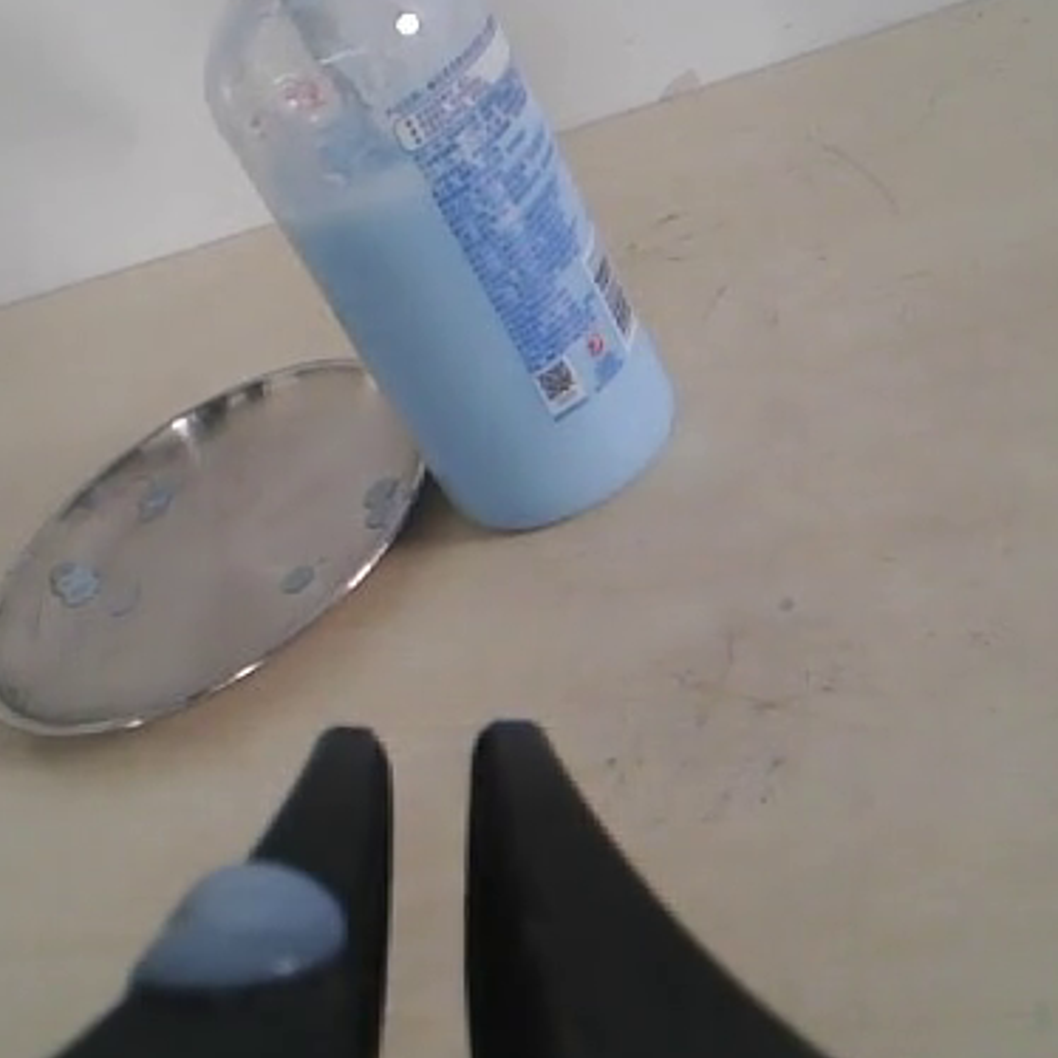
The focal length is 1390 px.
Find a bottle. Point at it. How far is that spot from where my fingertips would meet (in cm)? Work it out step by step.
Where the fingertips would meet: pixel (431, 819), depth: about 12.0 cm
Bottle: pixel (380, 120), depth: about 25.6 cm
Forward = object depth - fingertip depth = 25.6 - 12.0 = 13.6 cm
Right of the fingertips: about -1.0 cm
Down from the fingertips: about -9.2 cm
Total distance = sqrt(forward^2 + right^2 + down^2) = sqrt(13.6^2 + (-1.0)^2 + (-9.2)^2) = 16.4 cm
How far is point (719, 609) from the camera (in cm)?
26.3
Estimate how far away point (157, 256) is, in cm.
59.7
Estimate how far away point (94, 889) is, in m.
0.28
